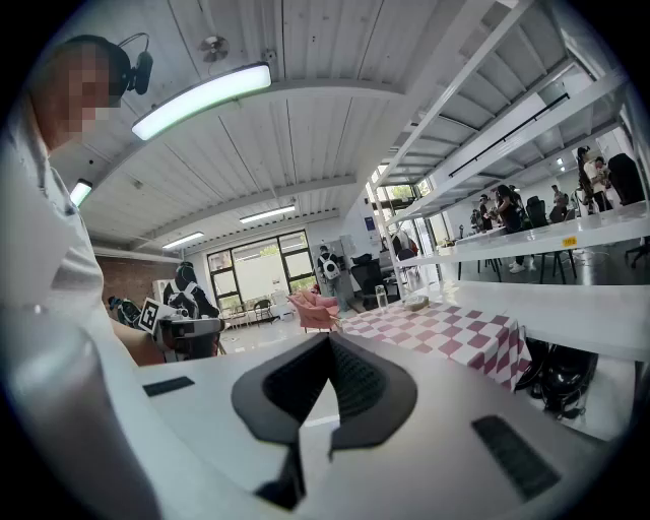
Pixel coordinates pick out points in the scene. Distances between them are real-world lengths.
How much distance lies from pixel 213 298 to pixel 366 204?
19.667 feet

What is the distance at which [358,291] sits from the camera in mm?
4430

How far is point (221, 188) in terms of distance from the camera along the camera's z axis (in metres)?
2.25

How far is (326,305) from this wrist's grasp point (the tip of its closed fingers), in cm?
278.7

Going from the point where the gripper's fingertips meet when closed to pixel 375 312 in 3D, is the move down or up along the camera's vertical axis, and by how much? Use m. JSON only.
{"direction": "down", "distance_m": 0.333}

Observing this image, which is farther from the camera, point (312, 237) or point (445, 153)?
point (312, 237)

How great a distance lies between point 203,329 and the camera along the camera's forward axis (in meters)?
0.22

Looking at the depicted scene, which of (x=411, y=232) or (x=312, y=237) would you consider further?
(x=411, y=232)

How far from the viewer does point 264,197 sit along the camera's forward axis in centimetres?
276.4

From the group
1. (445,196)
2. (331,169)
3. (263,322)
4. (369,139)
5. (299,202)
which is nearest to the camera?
(445,196)

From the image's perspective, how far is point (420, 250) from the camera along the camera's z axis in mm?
5650

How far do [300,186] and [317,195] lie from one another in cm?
84.0

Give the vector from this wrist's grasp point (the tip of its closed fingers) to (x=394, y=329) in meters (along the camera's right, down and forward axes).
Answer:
(0.348, 0.310, 0.598)

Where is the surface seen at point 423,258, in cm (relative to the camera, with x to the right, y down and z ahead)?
(74.6, 0.2, 108.8)

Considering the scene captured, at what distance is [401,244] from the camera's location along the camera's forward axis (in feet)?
16.26

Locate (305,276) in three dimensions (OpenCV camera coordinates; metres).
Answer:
(-0.710, 0.589, 4.825)

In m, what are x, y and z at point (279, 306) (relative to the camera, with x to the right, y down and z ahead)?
(-1.354, 1.363, 4.149)

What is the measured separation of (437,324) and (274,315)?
4.47 metres

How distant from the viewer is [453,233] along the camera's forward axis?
542.5 cm

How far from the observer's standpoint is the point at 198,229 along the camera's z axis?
335.9 centimetres

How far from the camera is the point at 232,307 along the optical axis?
434.4cm

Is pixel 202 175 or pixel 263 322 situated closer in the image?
pixel 202 175

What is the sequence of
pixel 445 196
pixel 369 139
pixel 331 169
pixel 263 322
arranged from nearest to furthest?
pixel 445 196
pixel 369 139
pixel 331 169
pixel 263 322

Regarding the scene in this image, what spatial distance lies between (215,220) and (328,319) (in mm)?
3568

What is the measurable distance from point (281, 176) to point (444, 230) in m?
6.95

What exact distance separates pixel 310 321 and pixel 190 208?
10.468 feet

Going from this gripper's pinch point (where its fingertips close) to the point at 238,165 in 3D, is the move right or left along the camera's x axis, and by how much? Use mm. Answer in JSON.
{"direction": "left", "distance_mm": 1319}
